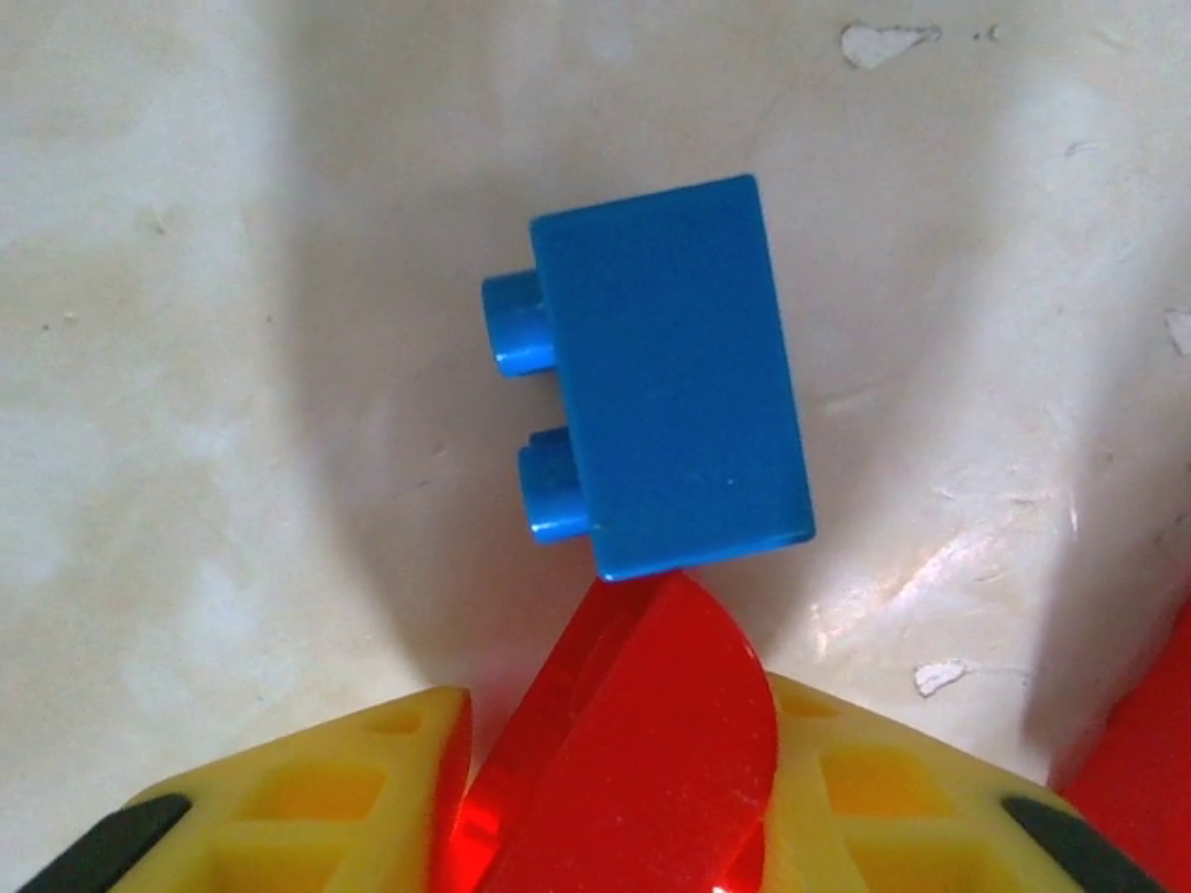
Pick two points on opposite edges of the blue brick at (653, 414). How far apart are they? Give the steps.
Actual span: about 3.1 cm
Opposite edges: (611, 204), (684, 567)
Apparent span = sqrt((684 - 611)^2 + (567 - 204)^2) = 370 px
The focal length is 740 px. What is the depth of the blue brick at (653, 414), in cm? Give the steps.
Depth = focal length * actual span / apparent span = 740 * 3.1 / 370 = 6.2 cm
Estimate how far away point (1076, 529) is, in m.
0.10
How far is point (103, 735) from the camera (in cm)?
9.7
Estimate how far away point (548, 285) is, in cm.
6.0
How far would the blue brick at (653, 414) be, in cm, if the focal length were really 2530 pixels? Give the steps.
Depth = focal length * actual span / apparent span = 2530 * 3.1 / 370 = 21.2 cm
